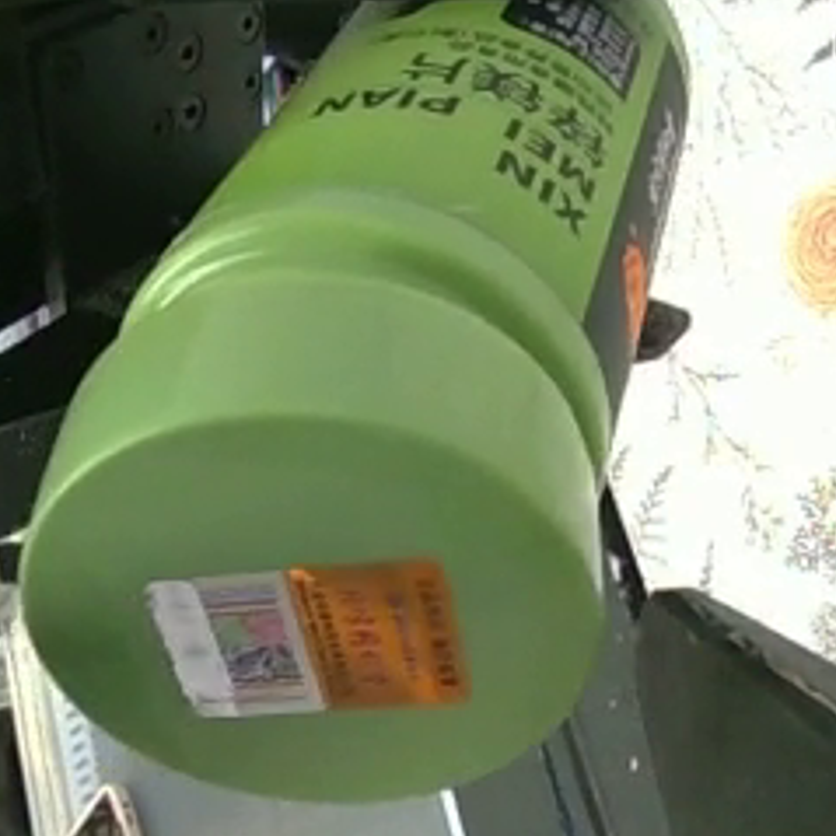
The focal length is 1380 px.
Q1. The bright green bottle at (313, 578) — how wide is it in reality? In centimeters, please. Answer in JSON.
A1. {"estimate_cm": 4.5}

